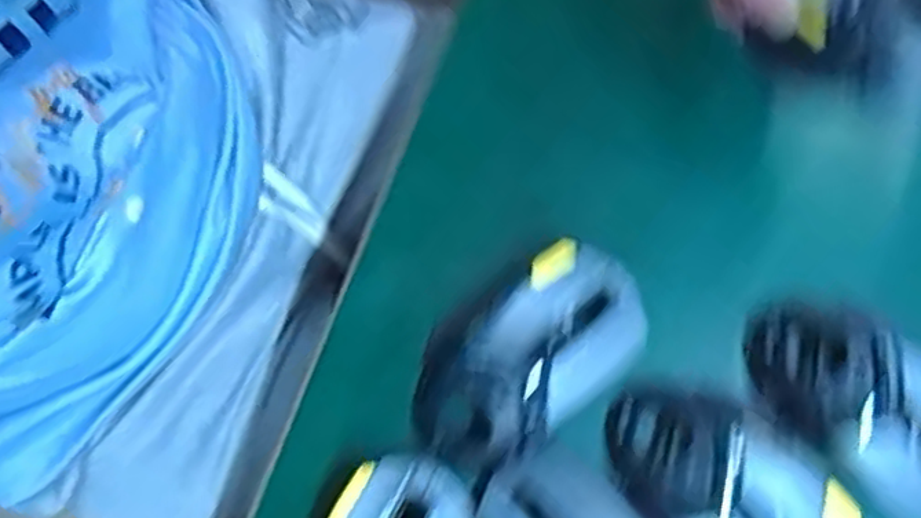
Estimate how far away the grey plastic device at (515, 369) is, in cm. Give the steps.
Opposite edges: (420, 442), (625, 268)
Real size ≈ 12.4 cm
Size in the image = √((625 - 420)² + (442 - 268)²) = 269 px
Focal length ≈ 800 px
Depth = focal length × real size / size in the image = 800 × 12.4 / 269 = 36.9 cm
